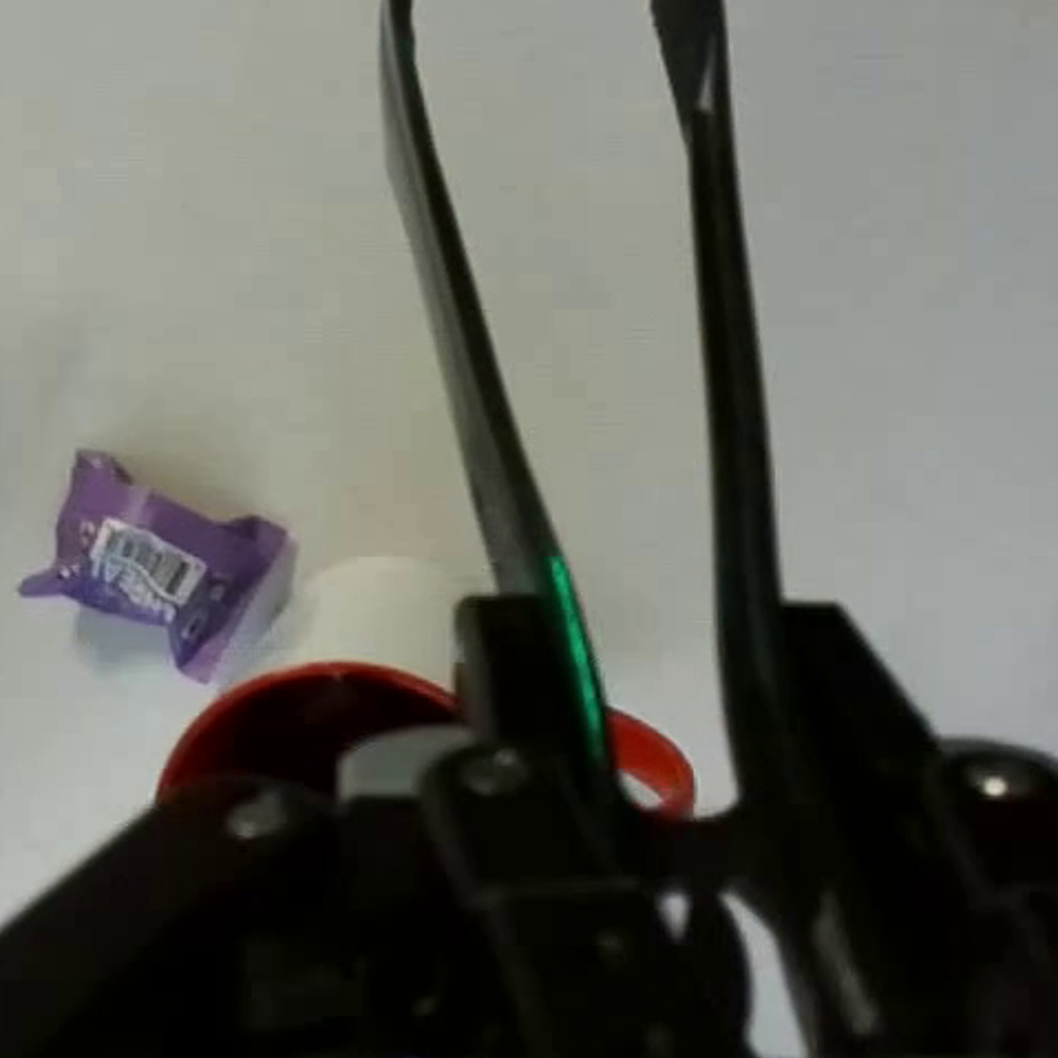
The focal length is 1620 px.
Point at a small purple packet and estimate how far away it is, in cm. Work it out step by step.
Pixel: (168, 568)
Opposite edges: (57, 516), (249, 608)
Apparent size = √((249 - 57)² + (608 - 516)²) = 213 px
Physical size ≈ 5.9 cm
Depth = focal length × physical size / apparent size = 1620 × 5.9 / 213 = 44.9 cm
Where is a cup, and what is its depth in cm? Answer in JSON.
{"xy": [345, 679], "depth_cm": 35.5}
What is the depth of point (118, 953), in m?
0.104
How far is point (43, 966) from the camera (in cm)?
10.3
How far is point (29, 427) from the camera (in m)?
0.459
